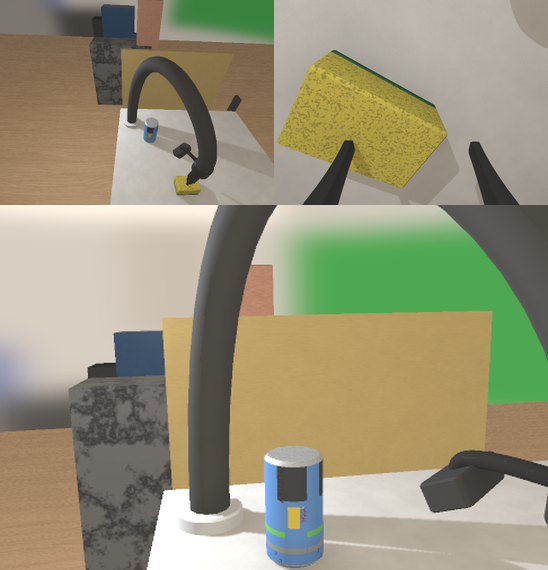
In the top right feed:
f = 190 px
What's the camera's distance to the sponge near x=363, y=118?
11 centimeters
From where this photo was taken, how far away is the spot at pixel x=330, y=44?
12 centimeters
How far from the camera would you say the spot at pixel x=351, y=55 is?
13 centimeters
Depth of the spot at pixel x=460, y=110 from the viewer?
16 centimeters
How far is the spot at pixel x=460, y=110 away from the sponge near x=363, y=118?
9 centimeters
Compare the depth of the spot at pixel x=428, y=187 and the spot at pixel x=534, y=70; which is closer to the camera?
The spot at pixel x=534, y=70
